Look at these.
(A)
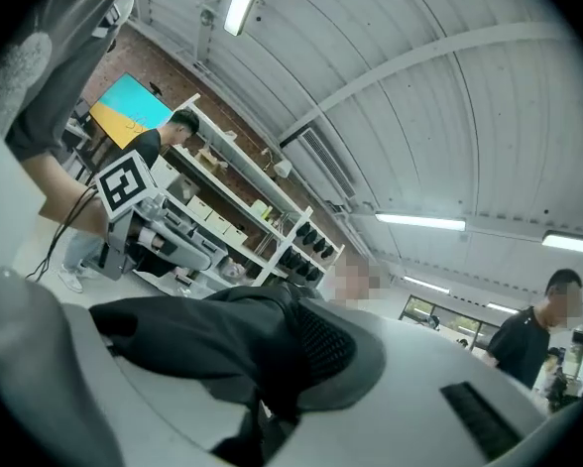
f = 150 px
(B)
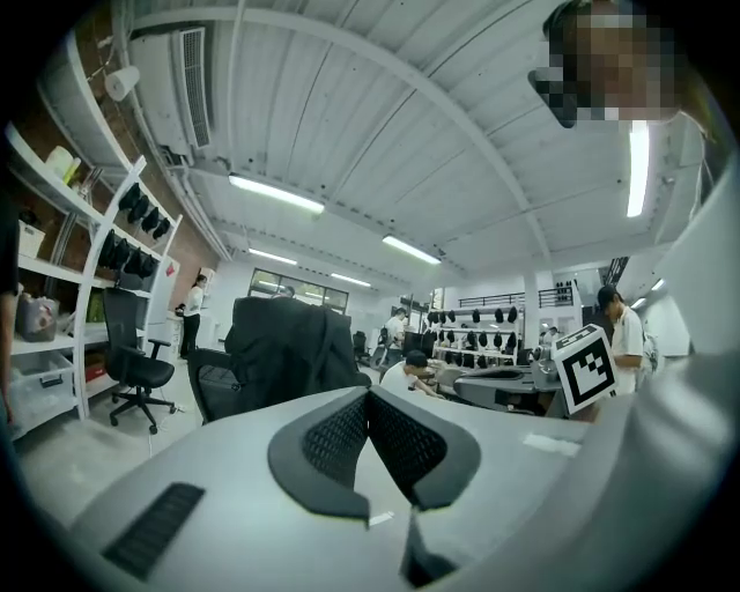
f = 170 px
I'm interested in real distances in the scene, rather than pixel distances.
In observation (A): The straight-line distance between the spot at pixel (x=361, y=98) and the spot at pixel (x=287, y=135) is 1.22 metres.
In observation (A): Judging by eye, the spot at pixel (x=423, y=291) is 3.92 metres from the camera.
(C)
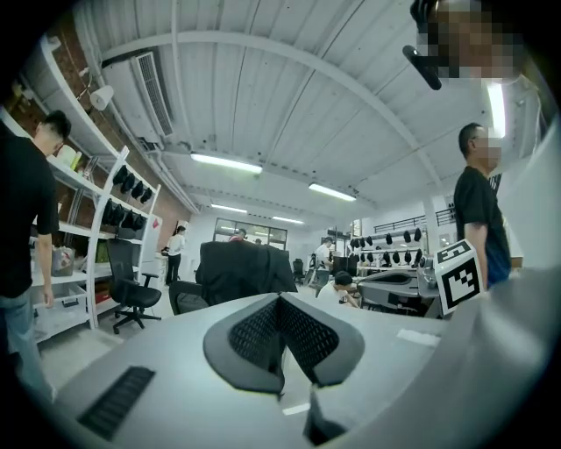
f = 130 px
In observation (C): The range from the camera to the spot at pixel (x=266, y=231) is 5.49 metres.
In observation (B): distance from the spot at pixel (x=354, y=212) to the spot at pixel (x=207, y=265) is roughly 4.19 metres
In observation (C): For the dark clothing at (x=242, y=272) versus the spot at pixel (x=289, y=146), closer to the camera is the dark clothing at (x=242, y=272).
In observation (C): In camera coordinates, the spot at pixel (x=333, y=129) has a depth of 1.60 metres.
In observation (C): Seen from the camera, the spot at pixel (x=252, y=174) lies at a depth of 3.00 metres.
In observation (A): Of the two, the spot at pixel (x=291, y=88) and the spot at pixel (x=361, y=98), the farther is the spot at pixel (x=291, y=88).
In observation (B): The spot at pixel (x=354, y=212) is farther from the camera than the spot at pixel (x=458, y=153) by 1.27 metres.
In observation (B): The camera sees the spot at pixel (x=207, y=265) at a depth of 3.62 metres.
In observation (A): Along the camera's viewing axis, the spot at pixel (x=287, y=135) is 2.04 metres out.
